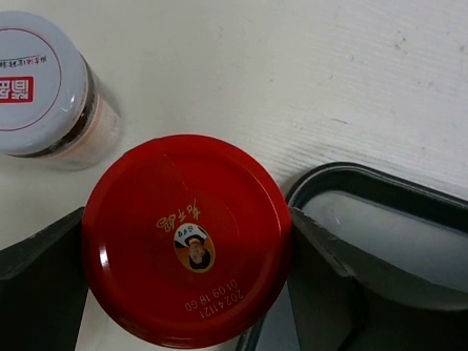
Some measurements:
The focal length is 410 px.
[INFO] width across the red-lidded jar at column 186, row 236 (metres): 0.063
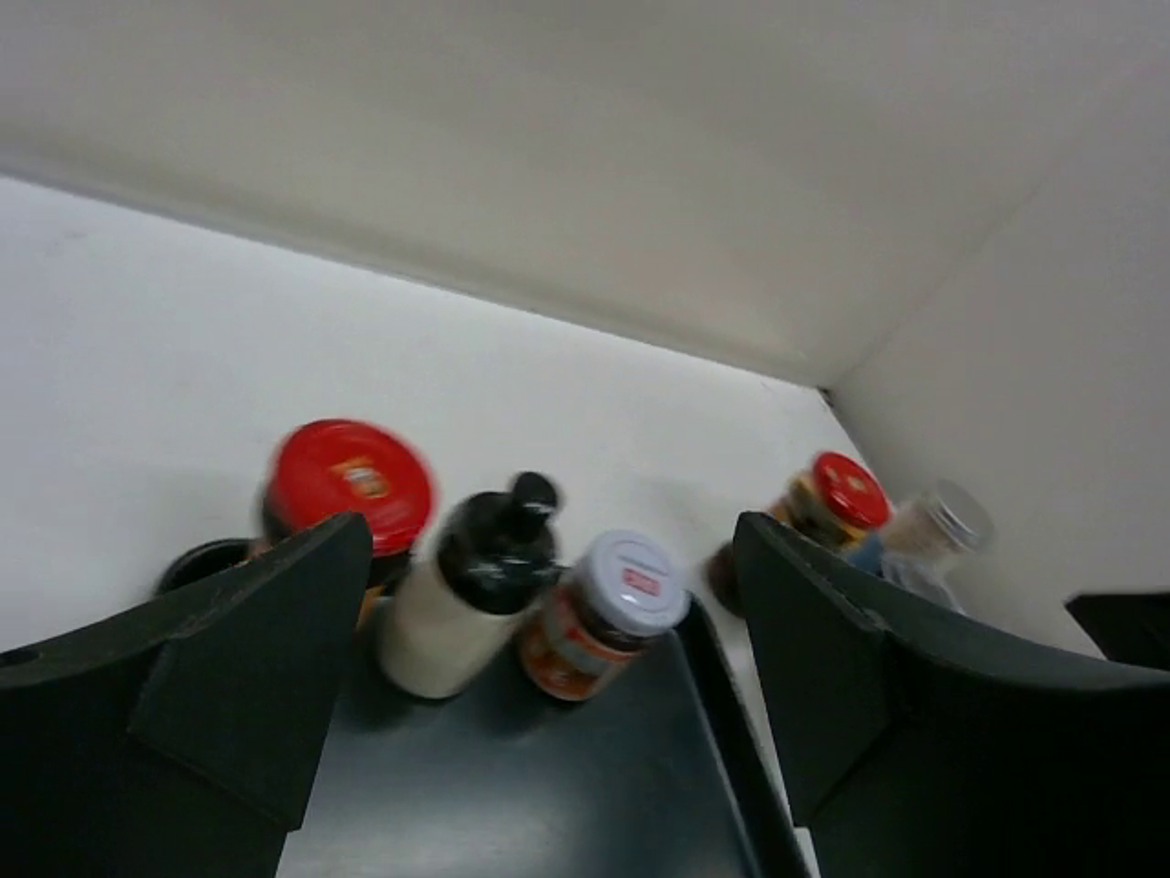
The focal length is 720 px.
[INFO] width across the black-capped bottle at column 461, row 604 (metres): 0.049
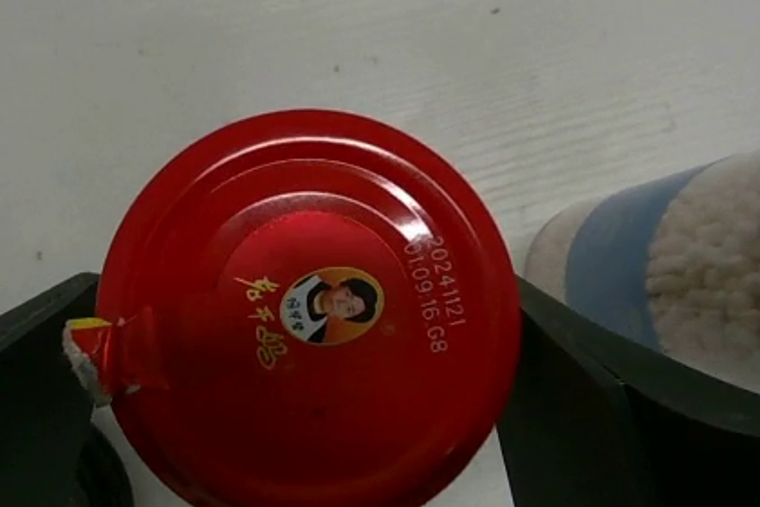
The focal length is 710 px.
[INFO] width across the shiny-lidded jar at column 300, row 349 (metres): 0.065
